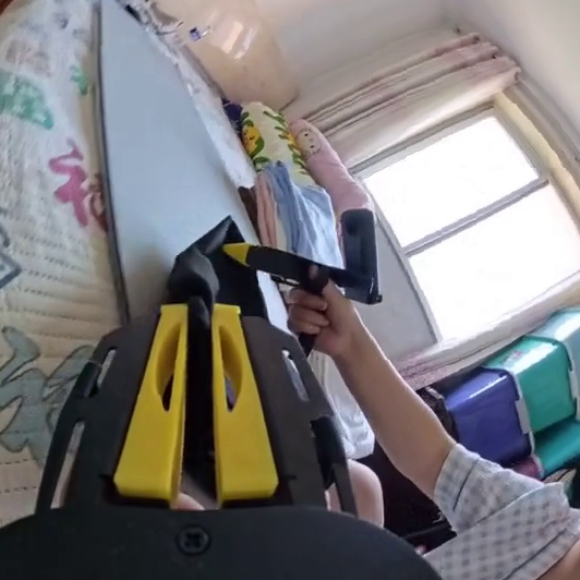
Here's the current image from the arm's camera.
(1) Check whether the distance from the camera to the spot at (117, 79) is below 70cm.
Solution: yep
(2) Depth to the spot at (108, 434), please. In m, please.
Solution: Approximately 0.059m.
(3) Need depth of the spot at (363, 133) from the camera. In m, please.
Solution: 2.542m.
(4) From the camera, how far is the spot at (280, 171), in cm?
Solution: That's 98.8cm.
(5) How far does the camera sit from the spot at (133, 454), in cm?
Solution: That's 5.8cm.
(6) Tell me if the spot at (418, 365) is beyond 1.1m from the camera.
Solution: yep
